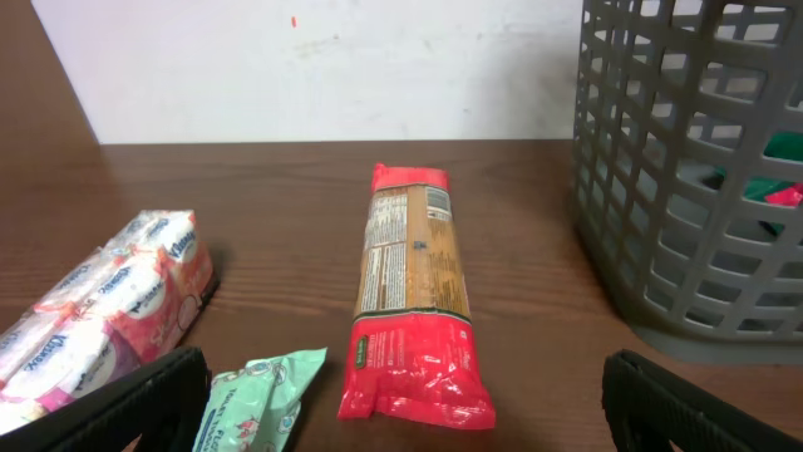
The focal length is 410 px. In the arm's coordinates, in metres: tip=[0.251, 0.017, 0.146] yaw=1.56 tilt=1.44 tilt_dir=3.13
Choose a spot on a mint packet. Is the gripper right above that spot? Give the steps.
Mint packet: at (255, 397)
Going straight down, the gripper lands: below the image
Gap right in the image ≈ -0.083 m
Gap up in the image ≈ 0.068 m
Image right, in the arm's axes = (cos(yaw), sin(yaw)) = (cos(1.56), sin(1.56)) = (0.011, 1.000)
Image up, in the arm's axes = (-sin(yaw), cos(yaw)) = (-1.000, 0.011)
Move = gap right * image right + gap up * image up = -0.083 * (0.011, 1.000) + 0.068 * (-1.000, 0.011) = (-0.069, -0.082) m
New position = tip + move = (0.251, 0.017) + (-0.069, -0.082) = (0.182, -0.065) m
Distance to move = sqrt((-0.069)^2 + (-0.082)^2) = 0.107 m
Lined up (within 0.02 m)? 0.107 >= 0.02, so no
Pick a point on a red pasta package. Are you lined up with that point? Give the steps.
Red pasta package: at (414, 382)
Going straight down, the gripper lands: below the image
Gap right in the image ≈ 0.002 m
Gap up in the image ≈ 0.090 m
Image right, in the arm's axes = (cos(yaw), sin(yaw)) = (cos(1.56), sin(1.56)) = (0.011, 1.000)
Image up, in the arm's axes = (-sin(yaw), cos(yaw)) = (-1.000, 0.011)
Move = gap right * image right + gap up * image up = 0.002 * (0.011, 1.000) + 0.090 * (-1.000, 0.011) = (-0.090, 0.003) m
New position = tip + move = (0.251, 0.017) + (-0.090, 0.003) = (0.161, 0.020) m
Distance to move = sqrt((-0.090)^2 + 0.003^2) = 0.090 m
Lined up (within 0.02 m)? 0.090 >= 0.02, so no
